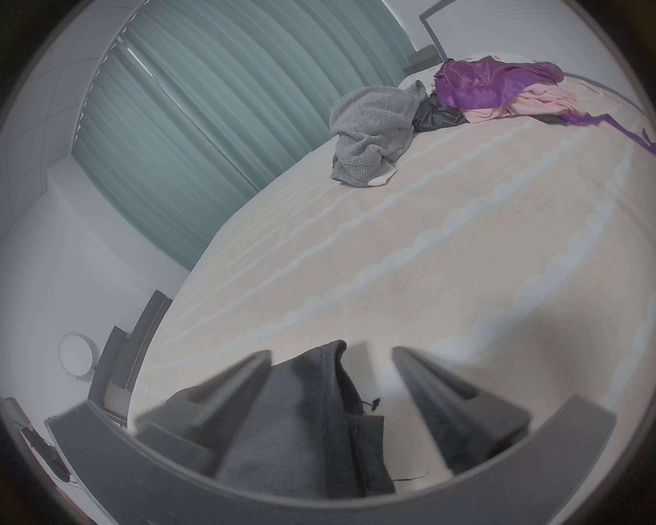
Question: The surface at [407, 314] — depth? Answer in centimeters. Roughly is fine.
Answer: 10 centimeters.

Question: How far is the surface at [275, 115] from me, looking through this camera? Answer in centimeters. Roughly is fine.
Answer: 105 centimeters.

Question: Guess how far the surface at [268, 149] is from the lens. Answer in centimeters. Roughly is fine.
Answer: 122 centimeters.

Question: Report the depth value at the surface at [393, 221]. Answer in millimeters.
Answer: 160 millimeters.

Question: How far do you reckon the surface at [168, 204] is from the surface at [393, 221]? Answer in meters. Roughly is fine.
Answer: 2.23 meters.

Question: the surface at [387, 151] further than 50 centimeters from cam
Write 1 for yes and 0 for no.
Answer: 0

